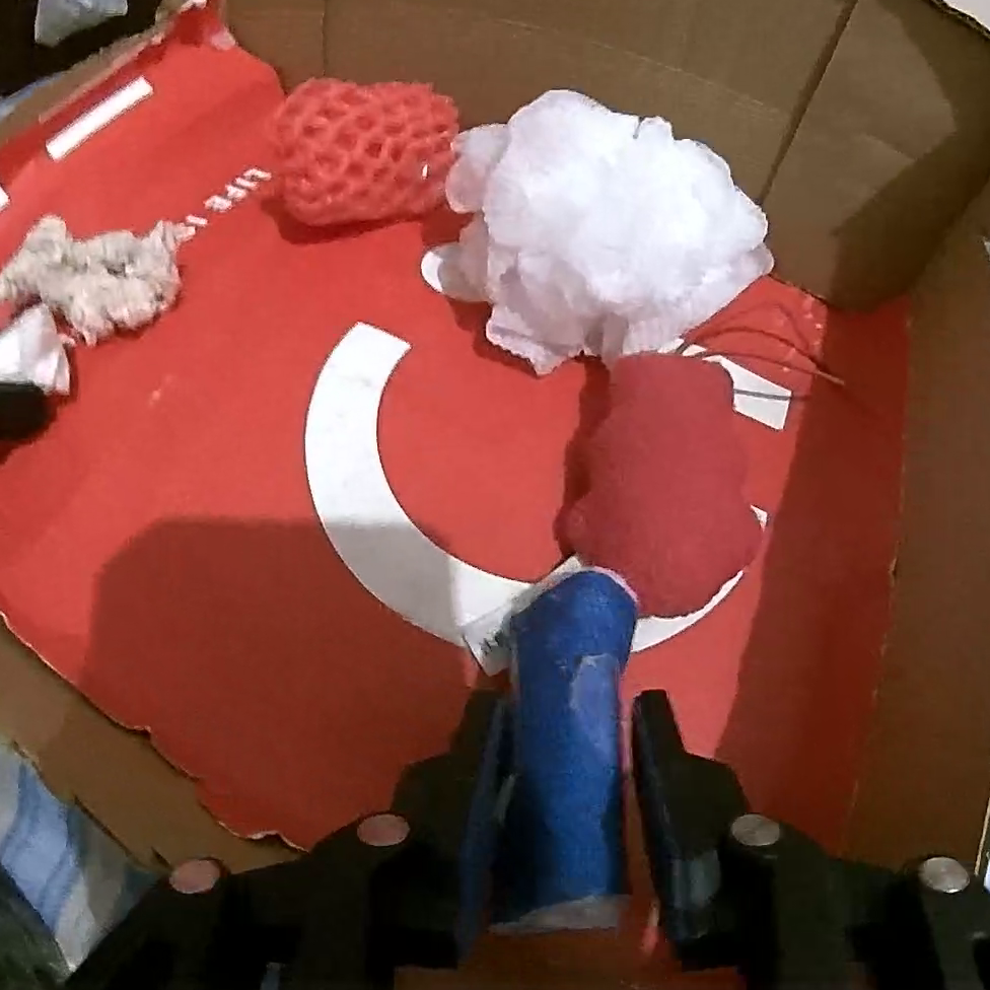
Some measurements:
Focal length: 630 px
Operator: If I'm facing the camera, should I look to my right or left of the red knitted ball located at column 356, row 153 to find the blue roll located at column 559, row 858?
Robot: Left.
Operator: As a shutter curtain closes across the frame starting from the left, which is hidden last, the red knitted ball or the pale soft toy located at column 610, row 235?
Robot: The pale soft toy.
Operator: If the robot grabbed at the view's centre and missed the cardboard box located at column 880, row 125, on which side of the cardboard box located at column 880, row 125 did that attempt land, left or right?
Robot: Left.
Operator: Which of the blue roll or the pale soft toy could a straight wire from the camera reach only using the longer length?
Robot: The pale soft toy.
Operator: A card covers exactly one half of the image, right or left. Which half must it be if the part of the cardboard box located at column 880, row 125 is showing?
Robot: Left.
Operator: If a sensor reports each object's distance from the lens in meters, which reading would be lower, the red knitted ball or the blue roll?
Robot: The blue roll.
